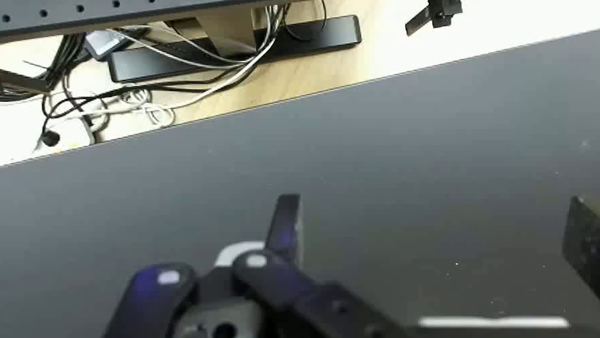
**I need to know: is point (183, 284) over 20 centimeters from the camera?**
No

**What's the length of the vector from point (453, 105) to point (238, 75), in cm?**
approx 92.2 centimeters

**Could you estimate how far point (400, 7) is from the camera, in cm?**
Somewhere near 136.8 centimeters.

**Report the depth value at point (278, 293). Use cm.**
It's 10.3 centimeters away.

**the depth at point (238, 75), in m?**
Depth: 1.273 meters.

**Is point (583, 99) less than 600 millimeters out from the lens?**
Yes

